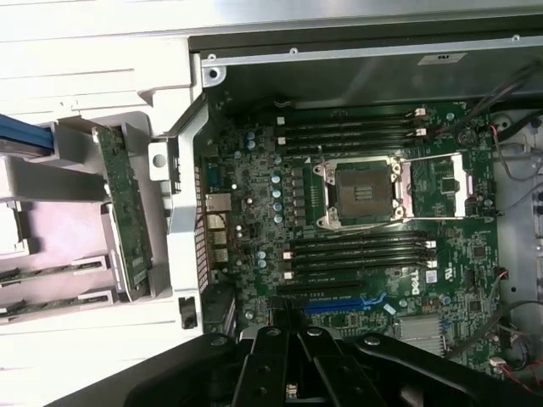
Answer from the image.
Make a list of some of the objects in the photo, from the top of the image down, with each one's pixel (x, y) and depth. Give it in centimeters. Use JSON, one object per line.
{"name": "blue plastic part", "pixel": [12, 129], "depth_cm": 27.6}
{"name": "green computer motherboard", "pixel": [380, 219], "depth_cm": 35.4}
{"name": "green circuit board card", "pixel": [131, 240], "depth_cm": 31.0}
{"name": "blue plastic part", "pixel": [312, 308], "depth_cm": 35.1}
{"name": "silver heatsink", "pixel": [424, 332], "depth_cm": 35.1}

